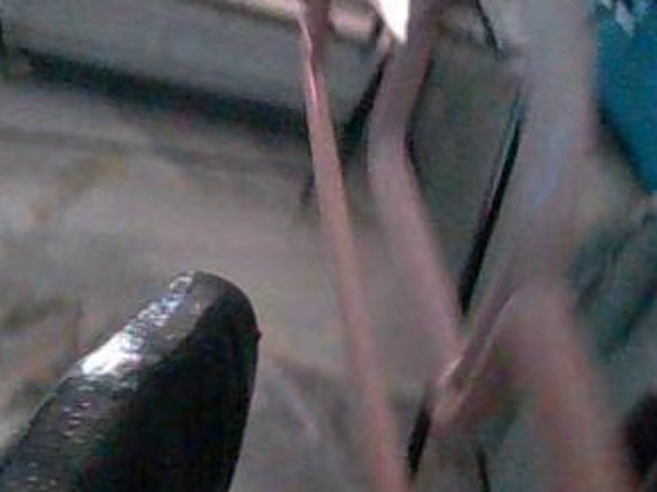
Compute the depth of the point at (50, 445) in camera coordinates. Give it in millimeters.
Approximately 66 mm
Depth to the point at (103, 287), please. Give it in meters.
Approximately 1.068 m
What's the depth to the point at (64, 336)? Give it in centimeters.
Approximately 99.3 cm
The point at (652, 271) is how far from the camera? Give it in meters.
Approximately 0.690 m
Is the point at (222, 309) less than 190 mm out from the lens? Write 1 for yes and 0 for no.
1
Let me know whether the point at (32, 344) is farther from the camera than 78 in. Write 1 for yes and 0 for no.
0
